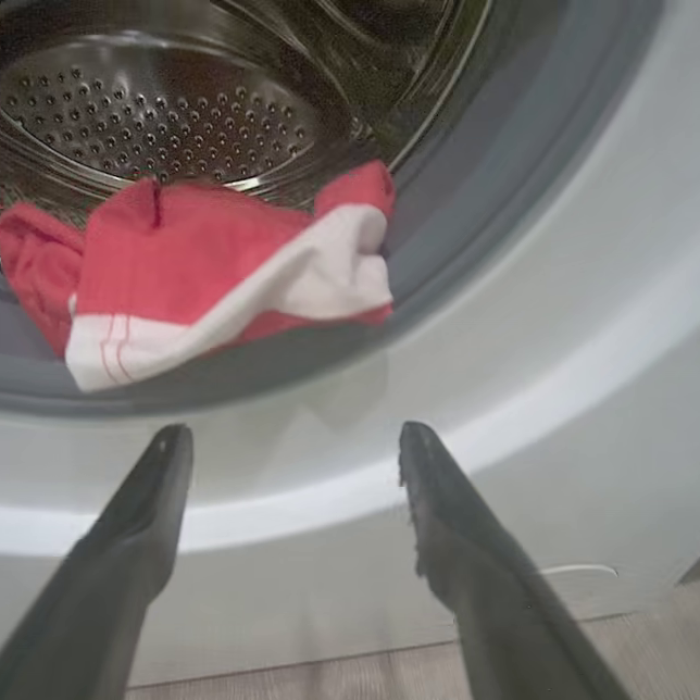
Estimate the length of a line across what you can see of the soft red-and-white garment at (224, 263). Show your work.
Real size: about 13.7 cm
Opposite edges: (20, 304), (386, 232)
Size in the image = sqrt((386 - 20)^2 + (304 - 232)^2) = 373 px
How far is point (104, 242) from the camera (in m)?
0.182
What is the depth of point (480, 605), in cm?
7.1
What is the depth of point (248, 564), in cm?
28.6
